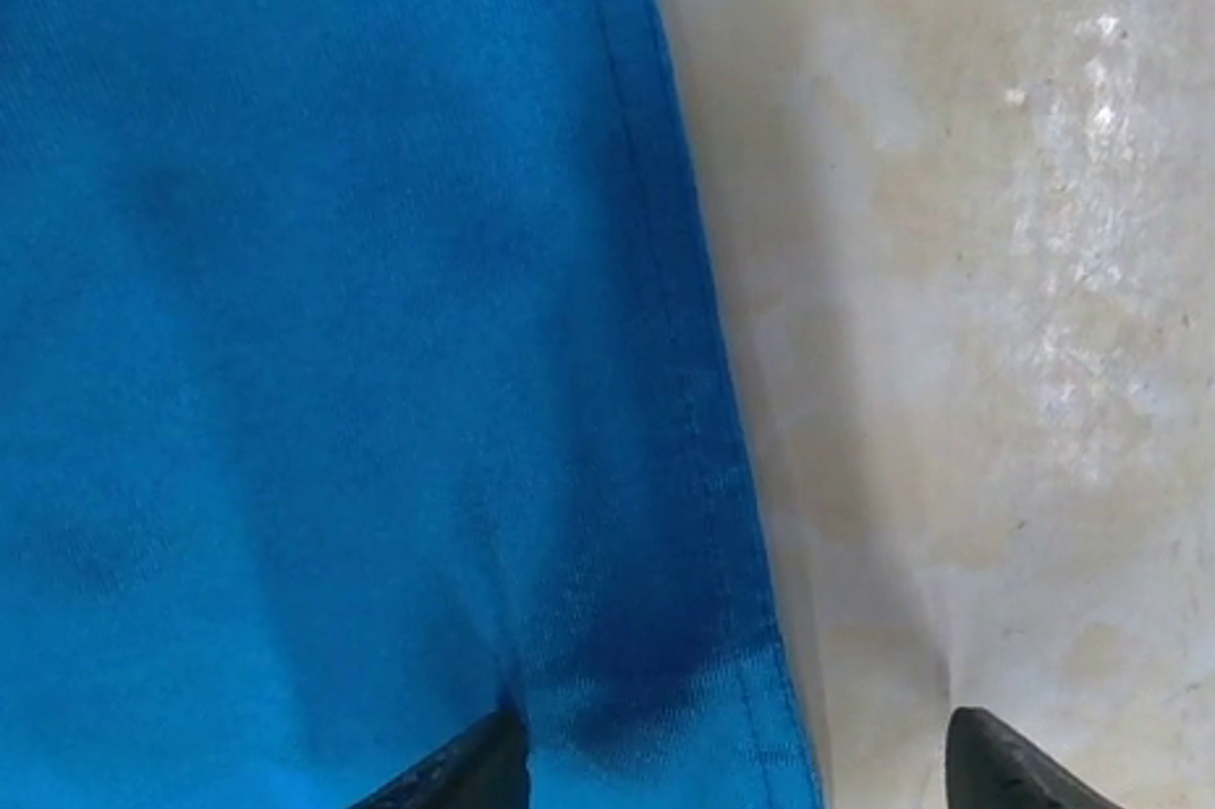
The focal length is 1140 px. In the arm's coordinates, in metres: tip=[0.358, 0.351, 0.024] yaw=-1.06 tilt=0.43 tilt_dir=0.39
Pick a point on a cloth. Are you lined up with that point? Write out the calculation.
Cloth: pixel (205, 459)
Going straight down, the gripper lands at: (734, 718)
Error right in the image ~ -0.060 m
Error up in the image ~ 0.038 m
Image right, in the arm's axes = (cos(yaw), sin(yaw)) = (cos(-1.06), sin(-1.06)) = (0.489, -0.872)
Image up, in the arm's axes = (-sin(yaw), cos(yaw)) = (0.872, 0.489)
Move = error right * image right + error up * image up = -0.060 * (0.489, -0.872) + 0.038 * (0.872, 0.489) = (0.004, 0.071) m
Target = tip + move = (0.358, 0.351) + (0.004, 0.071) = (0.362, 0.422) m
Length of the move = sqrt(0.004**2 + 0.071**2) = 0.071 m
Lined up (within 0.02 m)? 0.071 >= 0.02, so no
